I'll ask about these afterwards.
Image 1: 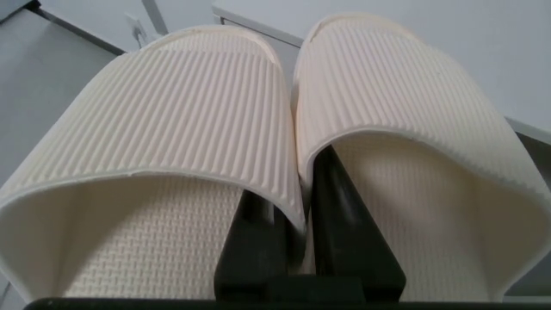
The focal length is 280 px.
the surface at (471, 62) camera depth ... 10.6 inches
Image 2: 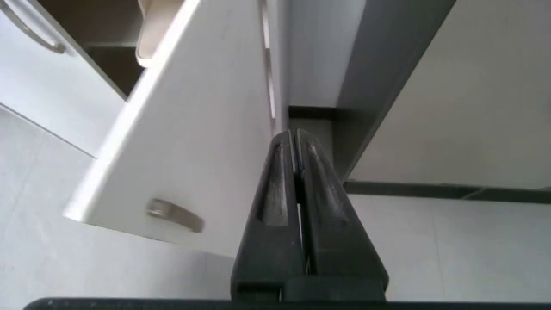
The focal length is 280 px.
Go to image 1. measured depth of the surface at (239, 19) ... 13.4 inches
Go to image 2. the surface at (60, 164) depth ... 44.4 inches
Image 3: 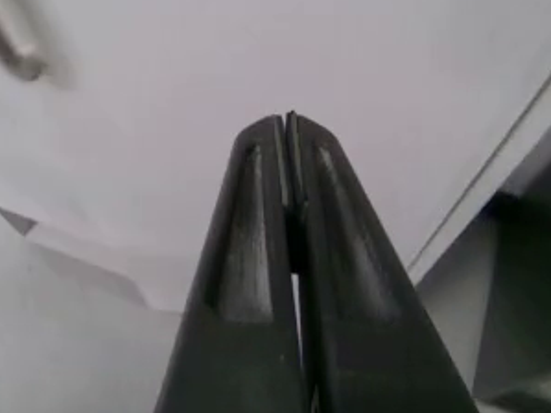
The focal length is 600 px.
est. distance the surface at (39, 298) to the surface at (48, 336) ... 2.6 inches
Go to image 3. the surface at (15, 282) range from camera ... 38.5 inches
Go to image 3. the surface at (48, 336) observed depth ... 37.2 inches
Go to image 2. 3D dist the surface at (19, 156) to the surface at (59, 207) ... 12.5 inches
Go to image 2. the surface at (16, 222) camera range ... 41.6 inches
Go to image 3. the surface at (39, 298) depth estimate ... 38.0 inches
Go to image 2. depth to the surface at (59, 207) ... 41.8 inches
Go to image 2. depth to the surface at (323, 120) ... 44.3 inches
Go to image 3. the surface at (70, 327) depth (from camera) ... 37.4 inches
